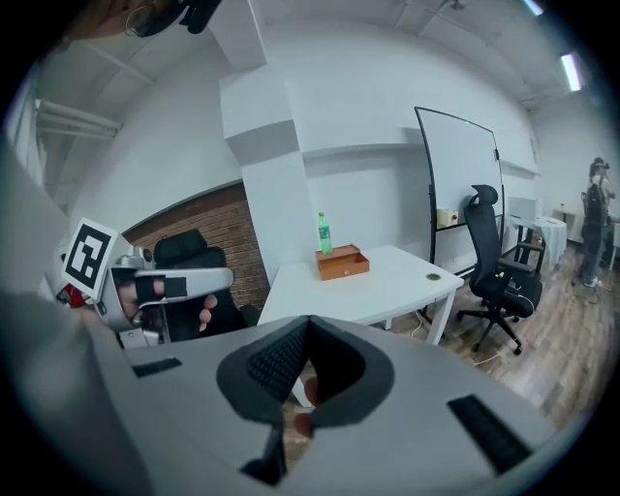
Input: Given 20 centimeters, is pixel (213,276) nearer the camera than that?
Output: yes
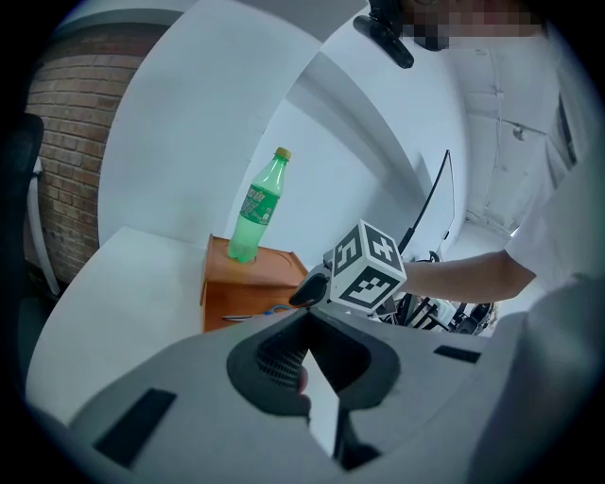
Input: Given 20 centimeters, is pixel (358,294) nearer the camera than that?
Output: yes
